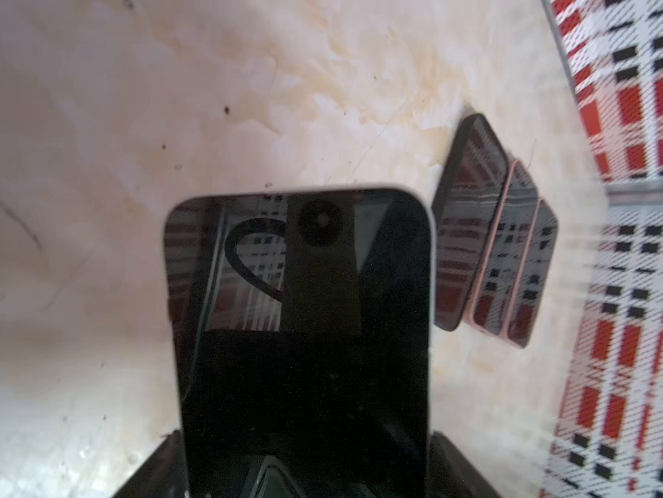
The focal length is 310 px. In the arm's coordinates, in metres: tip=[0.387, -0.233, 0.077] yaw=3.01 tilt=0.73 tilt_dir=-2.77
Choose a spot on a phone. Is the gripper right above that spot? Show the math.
Phone: at (303, 338)
Spot straight below the gripper: (304, 457)
Gap right in the picture ≈ -0.002 m
Gap up in the picture ≈ 0.036 m
Picture right, in the arm's axes = (cos(yaw), sin(yaw)) = (cos(3.01), sin(3.01)) = (-0.991, 0.131)
Picture up, in the arm's axes = (-sin(yaw), cos(yaw)) = (-0.131, -0.991)
Move = gap right * picture right + gap up * picture up = -0.002 * (-0.991, 0.131) + 0.036 * (-0.131, -0.991) = (-0.003, -0.036) m
Target = tip + move = (0.387, -0.233) + (-0.003, -0.036) = (0.384, -0.269) m
Length of the move = sqrt((-0.003)^2 + (-0.036)^2) = 0.036 m
Lined up (within 0.02 m)? 0.036 >= 0.02, so no
